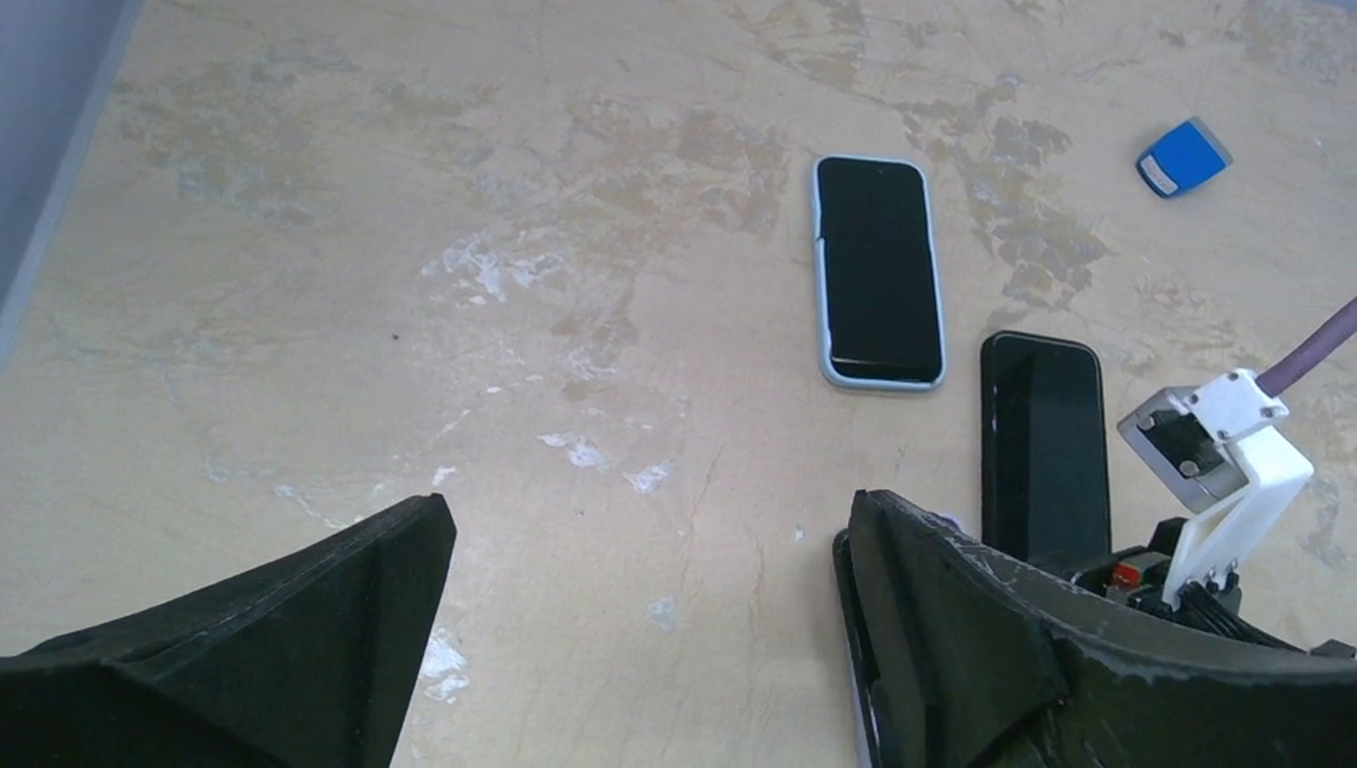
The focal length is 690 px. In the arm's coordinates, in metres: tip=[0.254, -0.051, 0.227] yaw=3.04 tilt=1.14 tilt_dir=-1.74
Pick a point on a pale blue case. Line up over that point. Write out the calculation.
Pale blue case: at (879, 269)
Where the gripper would land: (609, 565)
Gap right in the picture ~ 0.155 m
Gap up in the picture ~ 0.174 m
Picture right, in the arm's axes = (cos(yaw), sin(yaw)) = (cos(3.04), sin(3.04)) = (-0.995, 0.101)
Picture up, in the arm's axes = (-sin(yaw), cos(yaw)) = (-0.101, -0.995)
Move = gap right * picture right + gap up * picture up = 0.155 * (-0.995, 0.101) + 0.174 * (-0.101, -0.995) = (-0.172, -0.157) m
Target = tip + move = (0.254, -0.051) + (-0.172, -0.157) = (0.082, -0.208) m
Distance to move = sqrt((-0.172)**2 + (-0.157)**2) = 0.233 m
Lined up before the move (within 0.02 m)? 0.233 >= 0.02, so no
